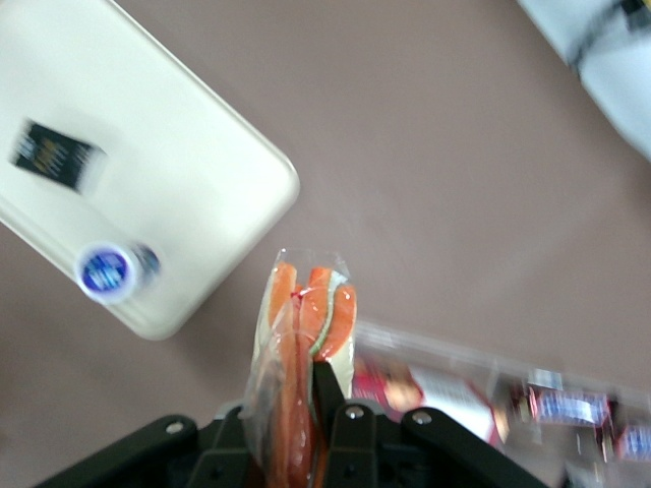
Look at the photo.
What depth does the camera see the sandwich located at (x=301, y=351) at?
0.143 metres

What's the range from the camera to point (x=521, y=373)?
0.509 metres

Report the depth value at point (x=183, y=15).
0.455 metres

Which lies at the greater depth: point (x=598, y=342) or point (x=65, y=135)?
Point (x=598, y=342)

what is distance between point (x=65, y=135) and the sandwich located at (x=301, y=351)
0.415 metres

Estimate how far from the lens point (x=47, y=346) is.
0.446 metres

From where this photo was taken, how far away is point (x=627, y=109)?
0.495 metres

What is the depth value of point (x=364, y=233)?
0.483 metres

